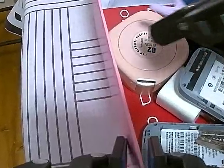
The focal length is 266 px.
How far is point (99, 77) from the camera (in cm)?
27.5
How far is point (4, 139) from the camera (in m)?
0.92
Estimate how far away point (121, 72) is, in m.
0.25
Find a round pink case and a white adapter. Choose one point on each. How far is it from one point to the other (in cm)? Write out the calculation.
Round pink case: pixel (149, 54), depth ≈ 24.9 cm
White adapter: pixel (177, 103), depth ≈ 23.3 cm
Offset across the image ≈ 5.2 cm
Depth offset = 24.9 − 23.3 = 1.6 cm
Straight-line distance = √(offset across the image² + depth offset²) = √(5.2² + 1.6²) = 5.4 cm
